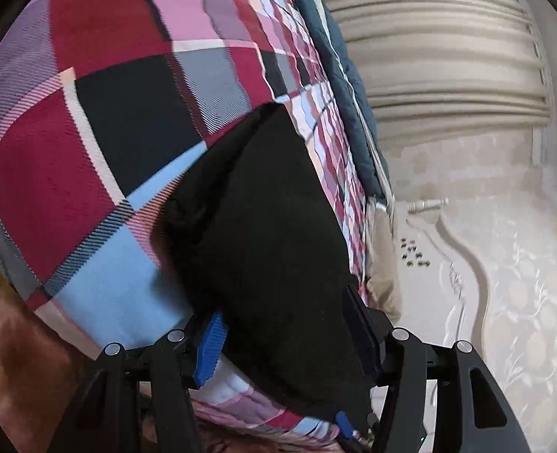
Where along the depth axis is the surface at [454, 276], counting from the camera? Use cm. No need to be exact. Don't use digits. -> ninety-two centimetres
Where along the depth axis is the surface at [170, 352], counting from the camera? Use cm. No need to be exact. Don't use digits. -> seven centimetres
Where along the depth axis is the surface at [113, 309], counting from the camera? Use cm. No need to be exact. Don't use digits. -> seven centimetres
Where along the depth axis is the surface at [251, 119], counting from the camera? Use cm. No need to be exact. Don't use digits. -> fifteen centimetres
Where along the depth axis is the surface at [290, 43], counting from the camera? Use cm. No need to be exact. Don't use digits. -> thirty-two centimetres
